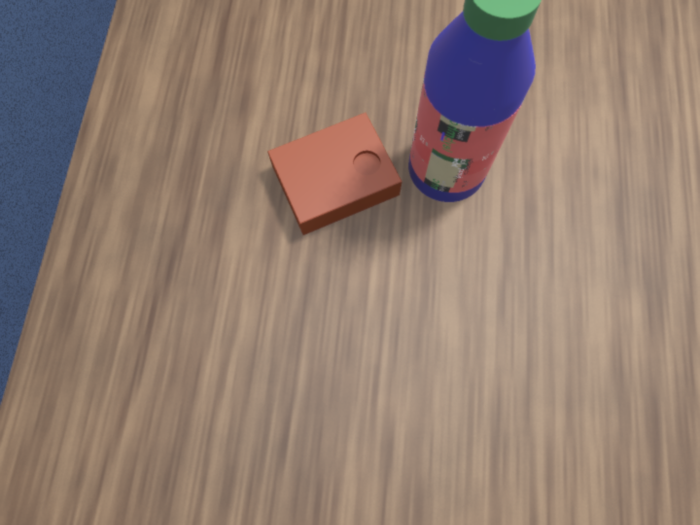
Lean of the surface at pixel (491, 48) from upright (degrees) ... 23 degrees
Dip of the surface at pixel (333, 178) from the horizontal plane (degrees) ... 0 degrees
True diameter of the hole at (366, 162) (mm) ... 18 millimeters
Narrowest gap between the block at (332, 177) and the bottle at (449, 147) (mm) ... 12 millimeters
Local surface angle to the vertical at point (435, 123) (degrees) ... 0 degrees
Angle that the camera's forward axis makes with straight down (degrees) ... 18 degrees
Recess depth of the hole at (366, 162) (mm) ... 4 millimeters
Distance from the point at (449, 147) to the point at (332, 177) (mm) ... 81 millimeters
